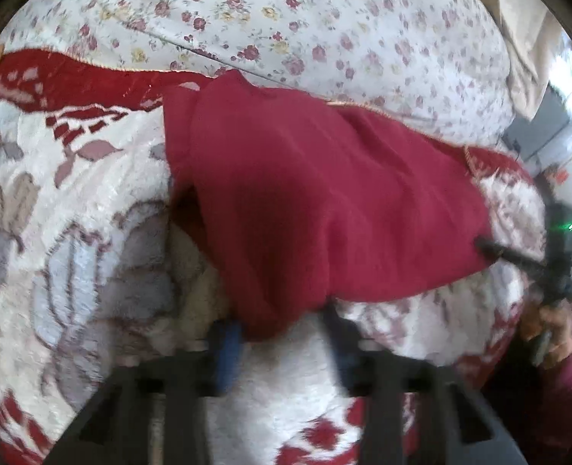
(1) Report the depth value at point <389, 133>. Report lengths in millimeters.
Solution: 233 mm
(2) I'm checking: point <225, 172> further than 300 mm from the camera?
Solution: No
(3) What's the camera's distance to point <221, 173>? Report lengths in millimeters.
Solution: 126 mm
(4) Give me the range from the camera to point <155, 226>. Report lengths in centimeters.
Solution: 12.2 cm
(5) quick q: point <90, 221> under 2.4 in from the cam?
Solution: No
